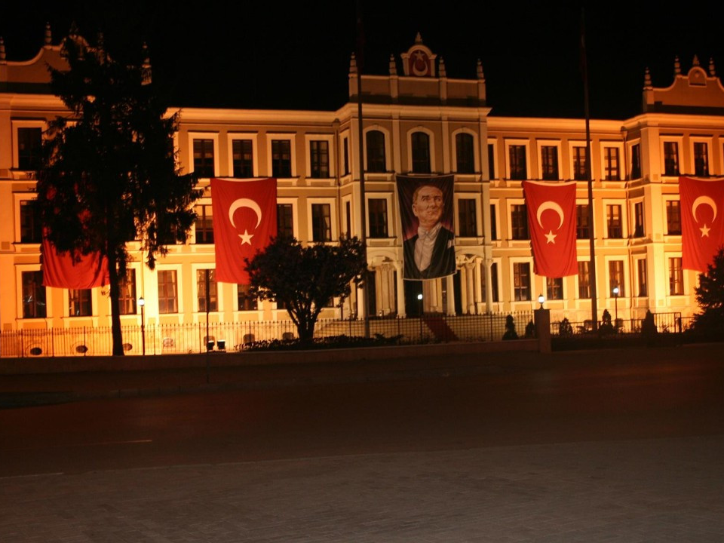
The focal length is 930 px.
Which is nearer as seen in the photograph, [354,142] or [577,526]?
[577,526]

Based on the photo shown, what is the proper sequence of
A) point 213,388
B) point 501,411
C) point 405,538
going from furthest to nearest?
point 213,388 → point 501,411 → point 405,538

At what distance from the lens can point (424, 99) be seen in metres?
48.9

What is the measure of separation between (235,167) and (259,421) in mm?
33789

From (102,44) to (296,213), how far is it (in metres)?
15.3

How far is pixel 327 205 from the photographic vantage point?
50468 mm

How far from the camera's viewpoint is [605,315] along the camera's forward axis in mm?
45212

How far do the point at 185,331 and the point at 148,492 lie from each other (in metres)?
36.8

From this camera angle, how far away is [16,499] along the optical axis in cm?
978

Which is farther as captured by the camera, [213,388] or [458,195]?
[458,195]

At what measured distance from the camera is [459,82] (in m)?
49.5

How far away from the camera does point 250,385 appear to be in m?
25.2

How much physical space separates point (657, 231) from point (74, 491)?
153 ft

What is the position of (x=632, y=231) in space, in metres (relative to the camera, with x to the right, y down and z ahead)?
(15.87, -2.37, 54.08)

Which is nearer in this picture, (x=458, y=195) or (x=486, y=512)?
(x=486, y=512)

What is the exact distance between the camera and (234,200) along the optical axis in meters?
44.6

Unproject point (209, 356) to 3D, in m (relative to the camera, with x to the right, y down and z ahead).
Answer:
(-4.61, 2.57, 28.30)

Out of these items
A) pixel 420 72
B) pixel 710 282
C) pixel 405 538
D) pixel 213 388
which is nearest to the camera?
pixel 405 538

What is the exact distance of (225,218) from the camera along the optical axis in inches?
1749

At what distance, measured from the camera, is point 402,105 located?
48.1 m

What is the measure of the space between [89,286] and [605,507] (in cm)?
3806

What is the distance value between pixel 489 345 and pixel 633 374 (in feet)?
31.9

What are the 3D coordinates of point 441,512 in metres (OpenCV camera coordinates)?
(0.73, 2.21, 8.50)
